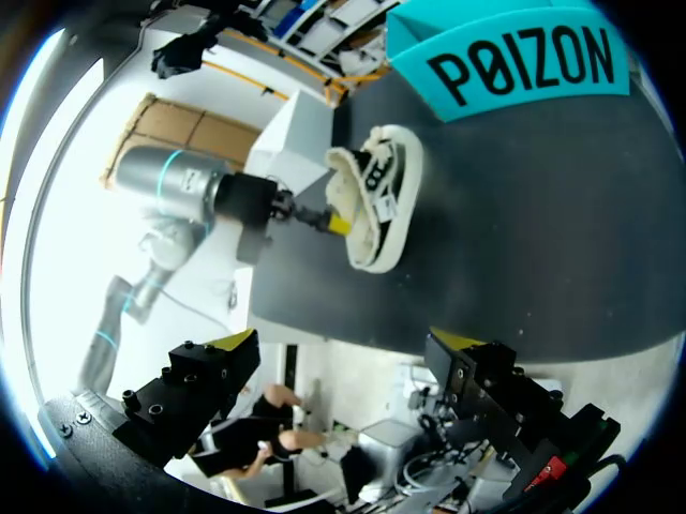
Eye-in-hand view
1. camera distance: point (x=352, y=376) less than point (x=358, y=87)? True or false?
true
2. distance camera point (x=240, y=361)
approximately 0.09 m
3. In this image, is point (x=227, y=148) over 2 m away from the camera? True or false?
false
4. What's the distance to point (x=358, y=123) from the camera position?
approximately 0.52 m
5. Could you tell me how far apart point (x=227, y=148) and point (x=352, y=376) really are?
approximately 1.82 m
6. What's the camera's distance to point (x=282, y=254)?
approximately 0.66 m
